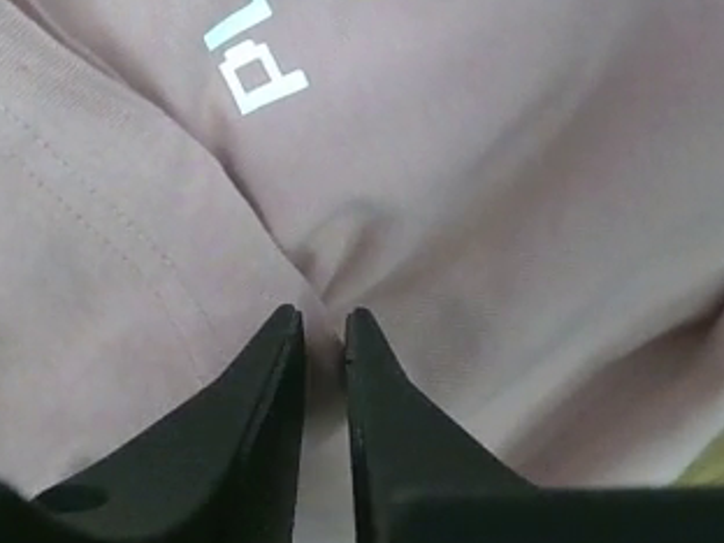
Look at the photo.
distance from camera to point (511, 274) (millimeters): 168
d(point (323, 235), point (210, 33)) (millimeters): 41
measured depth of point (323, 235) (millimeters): 164
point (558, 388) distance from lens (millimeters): 181
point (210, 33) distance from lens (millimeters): 155
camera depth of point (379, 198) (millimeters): 161
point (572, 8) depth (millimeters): 154
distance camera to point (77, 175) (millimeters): 159
